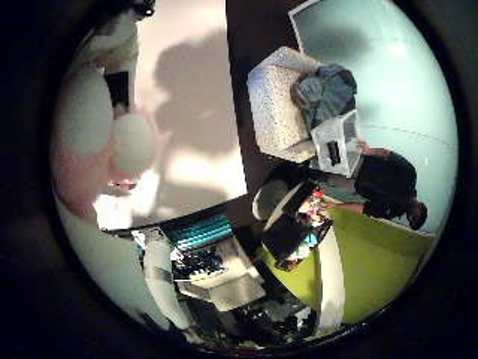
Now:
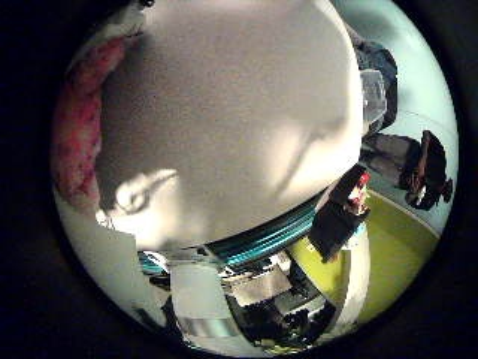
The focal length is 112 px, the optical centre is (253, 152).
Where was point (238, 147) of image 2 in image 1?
[161, 189]
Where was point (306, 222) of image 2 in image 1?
[225, 226]
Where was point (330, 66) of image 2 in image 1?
[200, 151]
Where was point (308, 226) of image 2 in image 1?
[229, 230]
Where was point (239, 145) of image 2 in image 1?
[162, 188]
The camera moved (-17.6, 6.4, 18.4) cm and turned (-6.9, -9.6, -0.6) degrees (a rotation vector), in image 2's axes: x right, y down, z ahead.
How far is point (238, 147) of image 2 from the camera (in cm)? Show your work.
Same point in image 1: (161, 189)
Lens distortion: too large to triangulate
Depth by eye ≈ 8.0 cm
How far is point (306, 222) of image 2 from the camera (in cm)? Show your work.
Same point in image 1: (225, 226)
Lens distortion: too large to triangulate
Depth by eye ≈ 23.2 cm
